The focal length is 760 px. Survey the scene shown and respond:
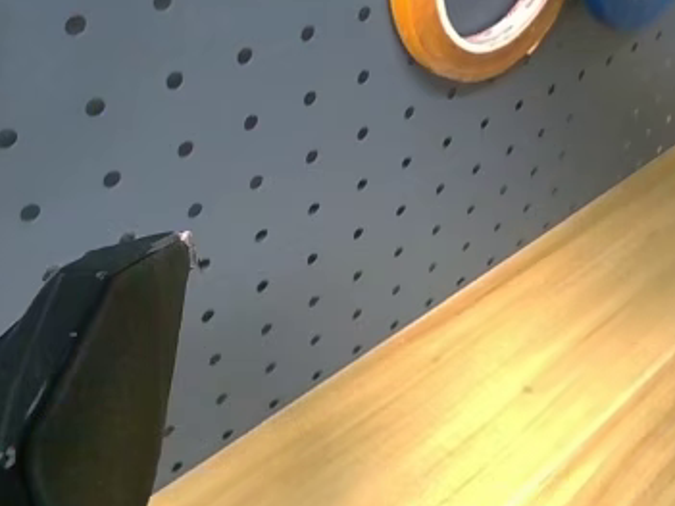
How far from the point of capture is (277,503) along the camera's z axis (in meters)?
0.314

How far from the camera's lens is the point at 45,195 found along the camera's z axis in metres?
0.210

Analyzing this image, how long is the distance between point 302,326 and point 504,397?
101 mm

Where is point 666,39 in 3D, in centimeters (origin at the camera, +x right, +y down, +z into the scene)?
(18.4, -12.0, 40.4)

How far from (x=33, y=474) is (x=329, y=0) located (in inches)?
7.76

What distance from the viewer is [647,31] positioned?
15.09 inches

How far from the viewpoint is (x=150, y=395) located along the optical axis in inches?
3.59

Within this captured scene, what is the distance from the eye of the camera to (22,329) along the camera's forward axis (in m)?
0.076

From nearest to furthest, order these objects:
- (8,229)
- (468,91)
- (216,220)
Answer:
1. (8,229)
2. (216,220)
3. (468,91)

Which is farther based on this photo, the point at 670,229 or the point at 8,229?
the point at 670,229

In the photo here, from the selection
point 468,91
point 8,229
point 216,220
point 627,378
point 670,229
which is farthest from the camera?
point 670,229

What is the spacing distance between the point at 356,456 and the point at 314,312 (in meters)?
0.064

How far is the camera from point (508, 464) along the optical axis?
32.3cm

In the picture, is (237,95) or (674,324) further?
(674,324)

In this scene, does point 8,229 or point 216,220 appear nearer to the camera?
point 8,229

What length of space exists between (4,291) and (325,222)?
0.118 m

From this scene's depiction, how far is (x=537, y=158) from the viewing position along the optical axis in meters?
0.375

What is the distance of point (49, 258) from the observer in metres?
0.223

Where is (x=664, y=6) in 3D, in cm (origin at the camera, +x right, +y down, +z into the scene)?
(16.4, -12.4, 36.0)

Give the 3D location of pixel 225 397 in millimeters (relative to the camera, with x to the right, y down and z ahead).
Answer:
(-45, 58, 315)

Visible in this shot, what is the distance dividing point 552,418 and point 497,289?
0.078 meters

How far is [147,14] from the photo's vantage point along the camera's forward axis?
19.7cm

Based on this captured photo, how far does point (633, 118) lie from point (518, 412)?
196mm
